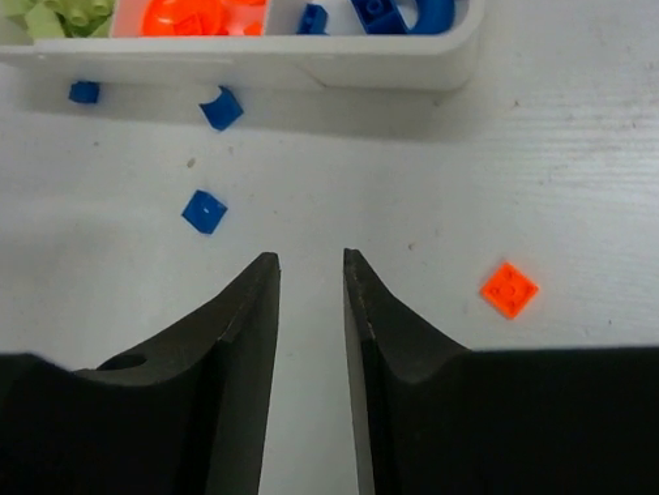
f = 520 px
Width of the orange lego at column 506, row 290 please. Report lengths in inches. 0.6 inches
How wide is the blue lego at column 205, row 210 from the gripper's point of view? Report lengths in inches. 0.7 inches
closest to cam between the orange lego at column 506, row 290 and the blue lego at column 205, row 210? The orange lego
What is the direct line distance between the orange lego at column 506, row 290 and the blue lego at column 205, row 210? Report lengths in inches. 5.7 inches
